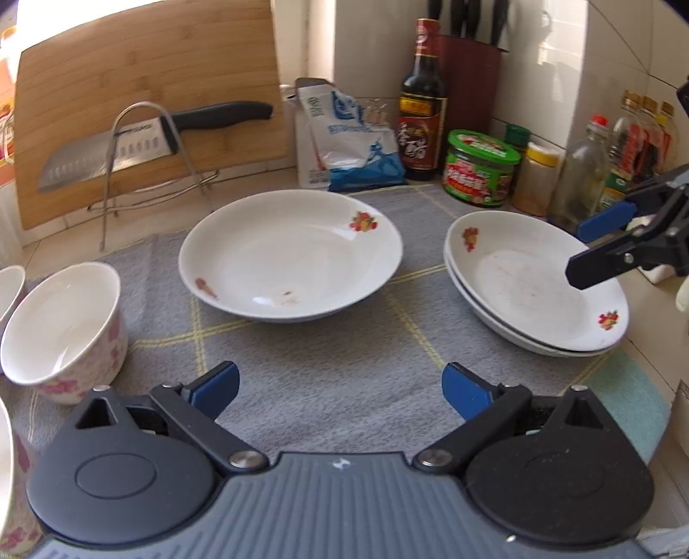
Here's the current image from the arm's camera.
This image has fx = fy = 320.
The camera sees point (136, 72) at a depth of two hundred forty-eight millimetres.
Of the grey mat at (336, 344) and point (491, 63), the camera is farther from point (491, 63).
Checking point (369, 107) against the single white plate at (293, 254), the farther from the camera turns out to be point (369, 107).
